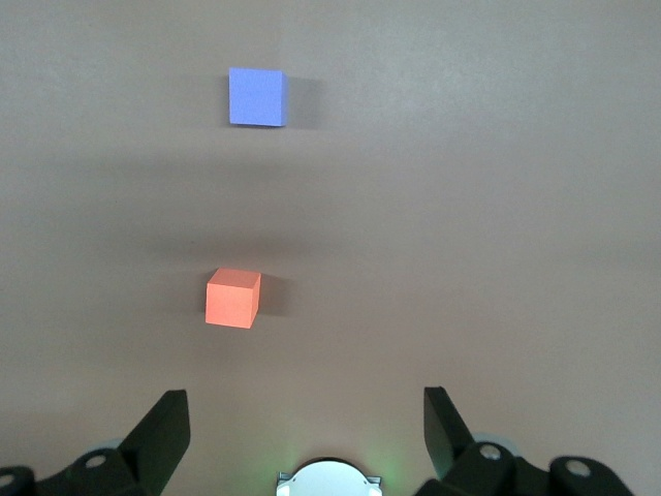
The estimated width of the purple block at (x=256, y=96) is 7 cm.
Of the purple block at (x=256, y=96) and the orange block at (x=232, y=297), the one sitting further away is the orange block.
